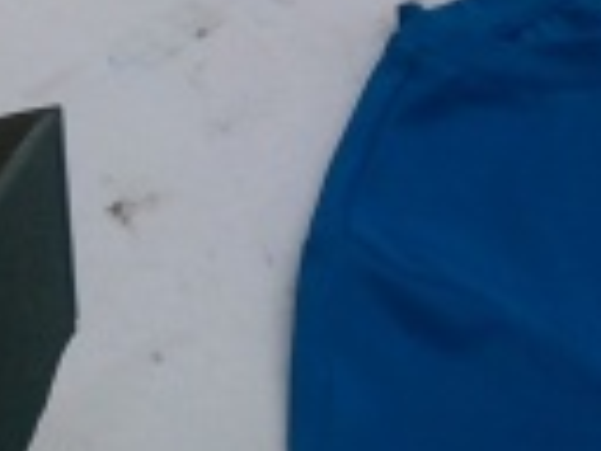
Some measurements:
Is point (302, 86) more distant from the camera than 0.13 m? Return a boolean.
True

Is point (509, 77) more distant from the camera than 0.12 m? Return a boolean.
True

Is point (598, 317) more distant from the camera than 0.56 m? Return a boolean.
False

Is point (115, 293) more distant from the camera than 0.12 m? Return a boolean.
True

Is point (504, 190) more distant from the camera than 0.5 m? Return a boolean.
False

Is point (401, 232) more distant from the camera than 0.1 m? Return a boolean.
True

